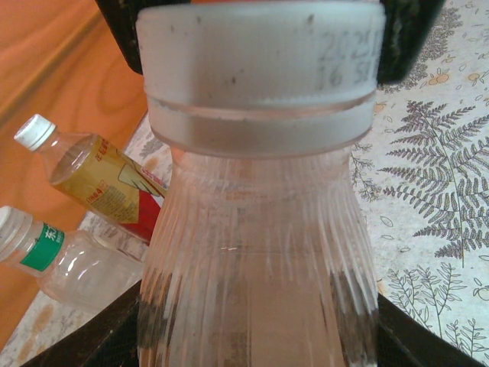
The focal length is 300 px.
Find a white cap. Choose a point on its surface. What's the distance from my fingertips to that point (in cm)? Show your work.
Where the fingertips would meet: pixel (250, 285), depth ~ 9.6 cm
White cap: pixel (38, 129), depth ~ 25.3 cm
Ahead = object depth - fingertip depth = 25.3 - 9.6 = 15.7 cm
Right of the fingertips ~ -17.8 cm
Down from the fingertips ~ -7.8 cm
Straight-line distance = sqrt(ahead**2 + right**2 + down**2) = sqrt(15.7**2 + (-17.8)**2 + (-7.8)**2) = 25.0 cm
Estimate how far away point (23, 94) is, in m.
0.51
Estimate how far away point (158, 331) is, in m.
0.06
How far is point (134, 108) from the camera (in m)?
0.68
